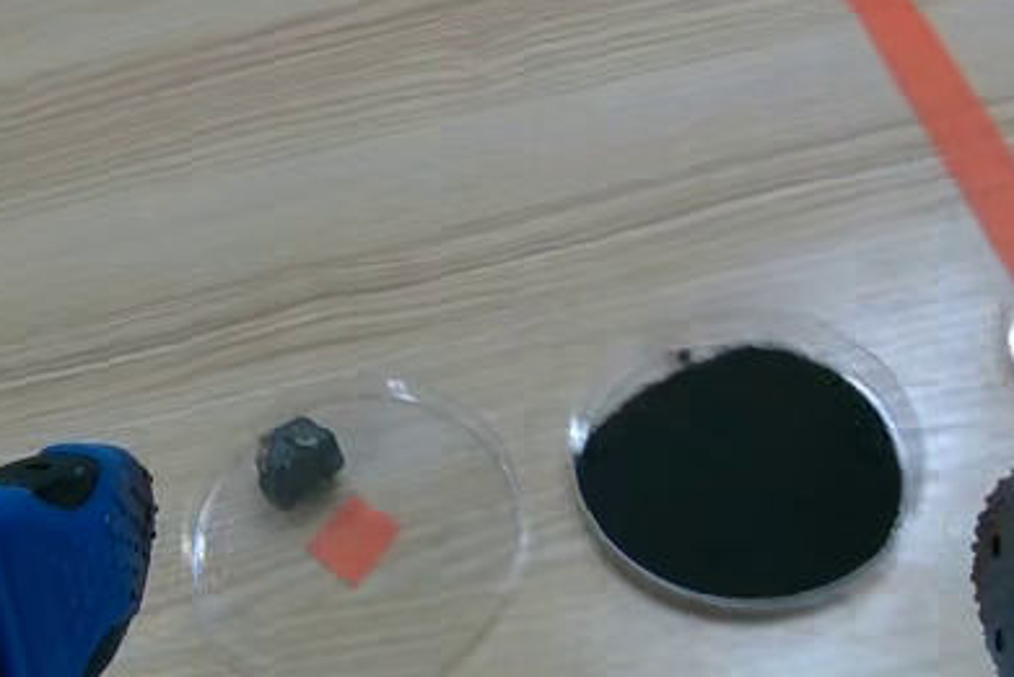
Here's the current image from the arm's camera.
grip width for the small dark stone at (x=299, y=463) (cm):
2.6
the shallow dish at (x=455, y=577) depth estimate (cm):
27.2
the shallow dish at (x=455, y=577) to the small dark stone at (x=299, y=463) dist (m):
0.053
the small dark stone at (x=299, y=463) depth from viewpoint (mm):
280
